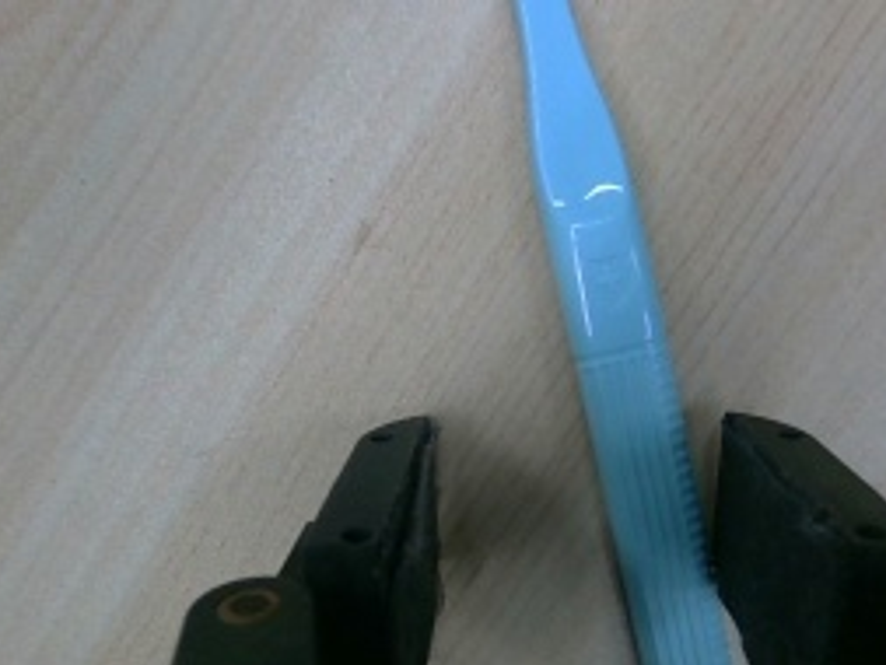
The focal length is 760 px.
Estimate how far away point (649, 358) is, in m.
0.103
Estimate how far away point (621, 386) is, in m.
0.104
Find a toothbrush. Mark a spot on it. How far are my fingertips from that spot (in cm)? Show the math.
Where the fingertips would meet: at (583, 470), depth ≈ 11.4 cm
Toothbrush: at (586, 204), depth ≈ 10.0 cm
Forward = object depth - fingertip depth = 10.0 - 11.4 = -1.4 cm
Right of the fingertips ≈ -0.1 cm
Down from the fingertips ≈ -3.6 cm
Total distance = sqrt(forward^2 + right^2 + down^2) = sqrt((-1.4)^2 + (-0.1)^2 + (-3.6)^2) = 3.9 cm
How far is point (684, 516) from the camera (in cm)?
10.2
